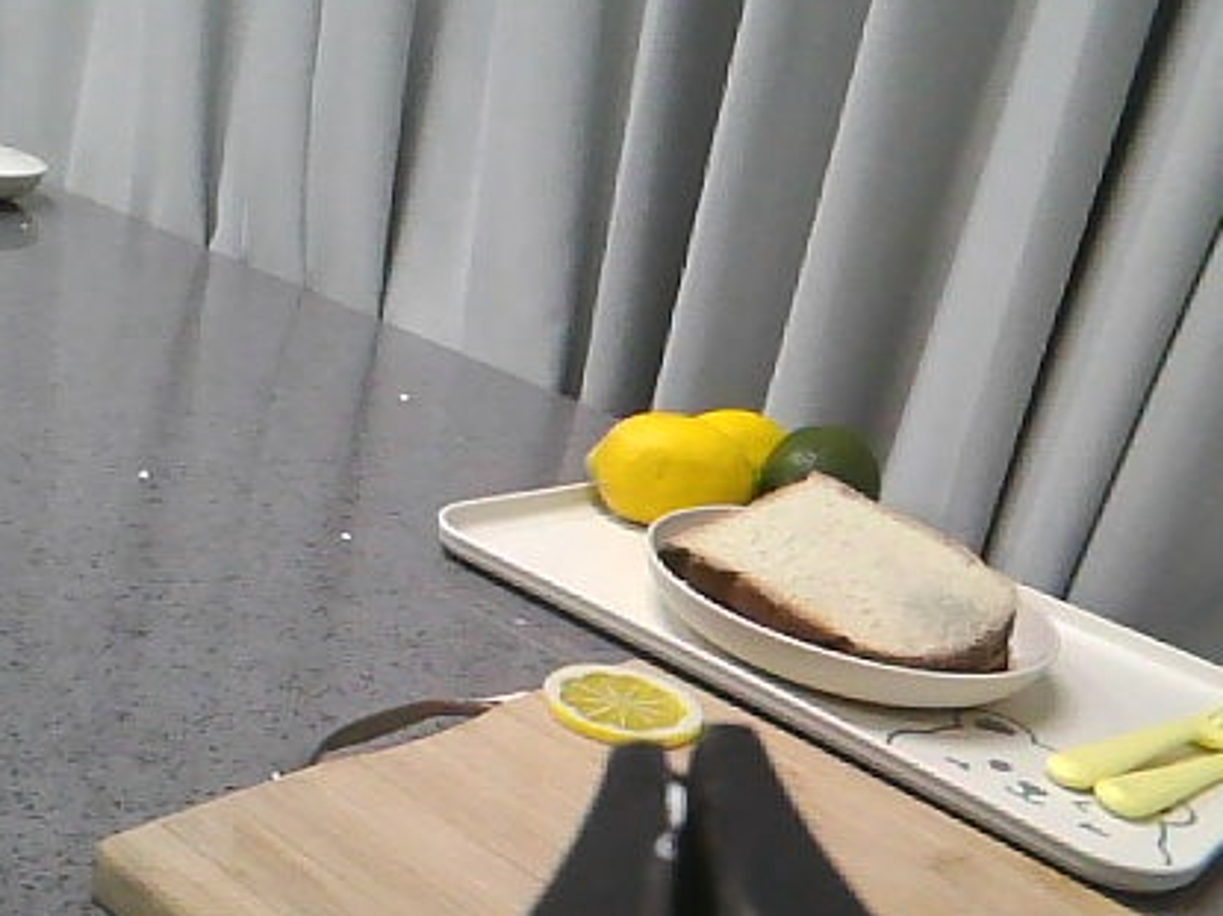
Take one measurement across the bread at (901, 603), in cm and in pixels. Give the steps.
Physical span ≈ 14.1 cm
Edges: (725, 515), (1005, 655)
Apparent span = √((1005 − 725)² + (655 − 515)²) = 313 px
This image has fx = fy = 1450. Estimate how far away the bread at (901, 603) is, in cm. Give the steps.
Distance from the camera = focal length × physical span / apparent span = 1450 × 14.1 / 313 = 65.3 cm
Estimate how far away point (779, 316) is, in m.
1.001
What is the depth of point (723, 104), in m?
0.966
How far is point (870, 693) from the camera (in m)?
0.590
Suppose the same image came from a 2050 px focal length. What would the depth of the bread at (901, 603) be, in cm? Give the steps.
Distance from the camera = focal length × physical span / apparent span = 2050 × 14.1 / 313 = 92.3 cm
